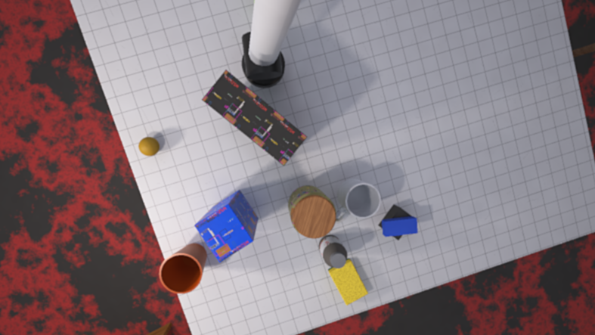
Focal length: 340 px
What's the straight distance from the bottle at [333, 251] over to the block at [399, 226]? Roughly is fine.
Around 155 mm

What's the straight distance from the mug at [357, 200] over to the cup at [184, 269]? Roughly is fine.
Around 405 mm

What's the straight distance from the surface at [131, 259] over to the surface at [317, 118]? Roughly is fine.
Around 1086 mm

What's the straight distance from the surface at [266, 135] over to the surface at [300, 202]? Roughly is fine.
Around 148 mm

What's the straight distance from the surface at [237, 119] over to the surface at [334, 274]? Roughly is fine.
Around 418 mm

How far away from the viewer does the mug at [357, 200] sit? Roughly is fine.
Around 768 mm

